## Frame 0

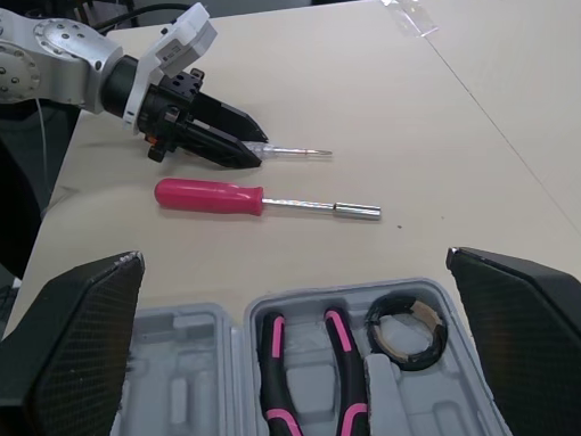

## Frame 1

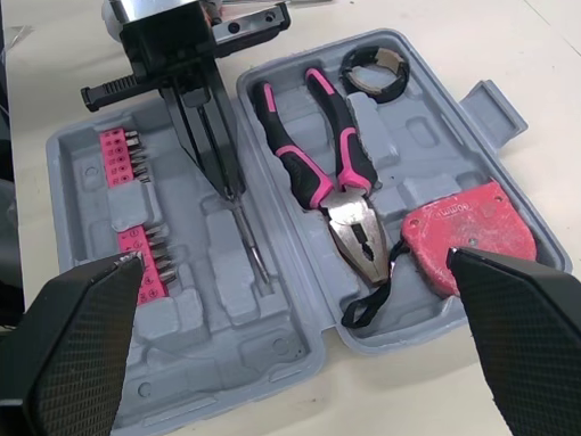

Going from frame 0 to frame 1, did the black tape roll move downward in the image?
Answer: no
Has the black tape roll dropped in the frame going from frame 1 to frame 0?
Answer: yes
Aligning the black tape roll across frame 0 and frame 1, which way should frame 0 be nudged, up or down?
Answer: up
